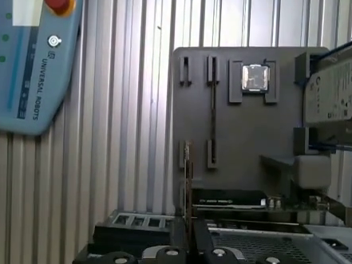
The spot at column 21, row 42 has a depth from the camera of 40 centimeters.
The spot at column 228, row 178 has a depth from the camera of 42 centimeters.
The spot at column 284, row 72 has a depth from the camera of 42 centimeters.
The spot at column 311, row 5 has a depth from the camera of 43 centimeters.
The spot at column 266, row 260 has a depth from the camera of 12 centimeters.
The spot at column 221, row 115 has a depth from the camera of 42 centimeters.
